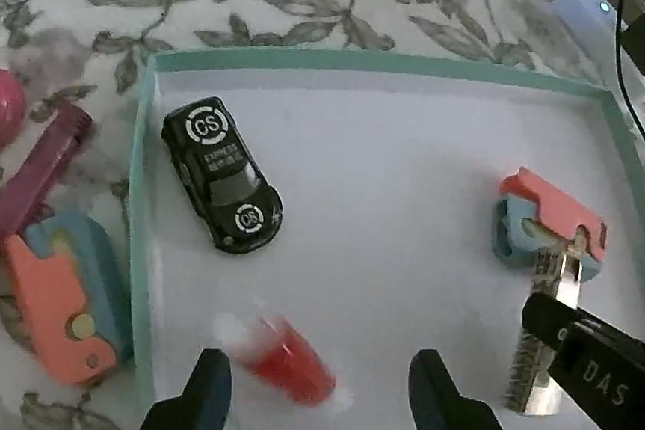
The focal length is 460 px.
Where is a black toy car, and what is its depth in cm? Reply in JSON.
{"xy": [222, 176], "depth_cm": 17.9}
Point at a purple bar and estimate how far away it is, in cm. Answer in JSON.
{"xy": [39, 176], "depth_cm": 18.3}
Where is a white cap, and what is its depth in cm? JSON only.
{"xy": [235, 330], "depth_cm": 18.8}
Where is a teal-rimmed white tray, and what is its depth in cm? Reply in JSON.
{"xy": [364, 60], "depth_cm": 21.7}
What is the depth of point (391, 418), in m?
0.19
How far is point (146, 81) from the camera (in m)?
0.18
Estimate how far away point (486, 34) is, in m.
0.28
